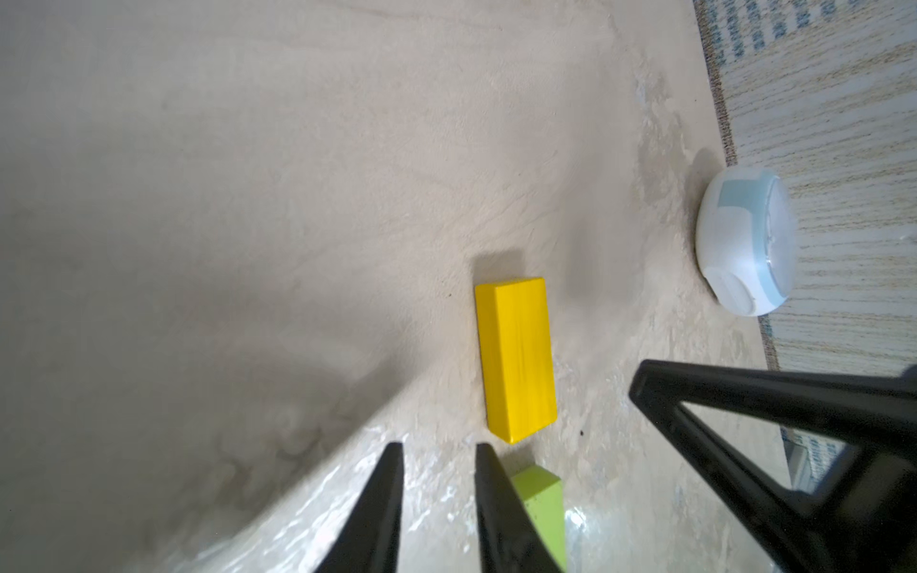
### How far is the lime green block at (539, 486) from me, looking through this camera? No need to be exact. Reply in plain English.
The camera is separated from the lime green block at (539, 486) by 5in.

### Say how far the tool tip is from the yellow block at (514, 331). No need to be exact. Reply in plain English.
The distance separating the yellow block at (514, 331) from the fingertips is 2in.

### From the wrist camera's point of view, how high or low is the lime green block at (539, 486) relative to the gripper's aim? No need to be exact. Reply in plain English.
Relative to where the jaws point in the wrist view, the lime green block at (539, 486) is 2in down.

### Looking at the image, is the lime green block at (539, 486) situated on the gripper's left or right? Reply in plain English.
With respect to the fingers, the lime green block at (539, 486) is located on the right.

